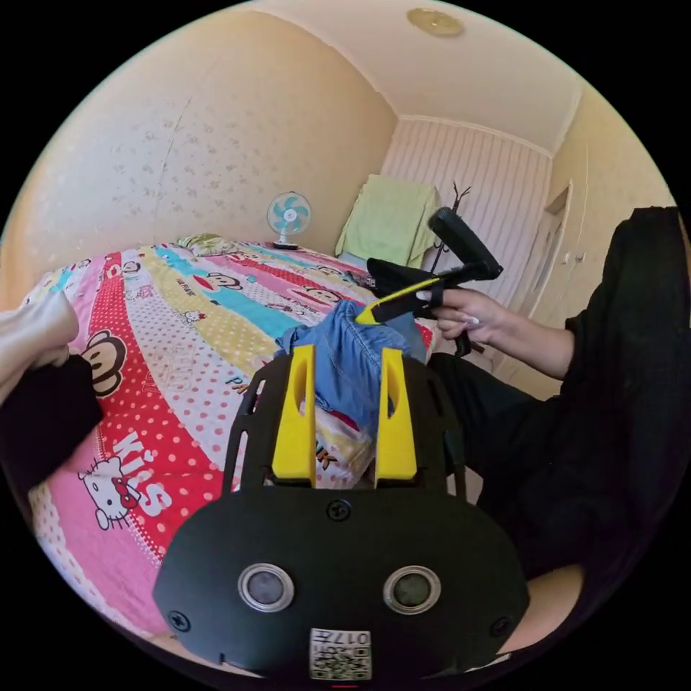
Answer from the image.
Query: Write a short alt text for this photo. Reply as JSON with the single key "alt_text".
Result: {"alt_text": "Fisheye view of a bedroom where a person with a hand-held gripper works with a piece of blue clothing on a colourful bed."}
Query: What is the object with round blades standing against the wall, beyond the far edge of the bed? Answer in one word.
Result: Fan
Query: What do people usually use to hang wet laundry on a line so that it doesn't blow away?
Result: Clothes pegs
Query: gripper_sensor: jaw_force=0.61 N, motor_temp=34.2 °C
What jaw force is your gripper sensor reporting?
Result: My gripper sensor reports a jaw force of 0.61 N.
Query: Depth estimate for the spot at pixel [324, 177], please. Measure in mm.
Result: about 1508 millimetres
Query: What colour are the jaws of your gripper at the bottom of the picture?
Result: Bright yellow
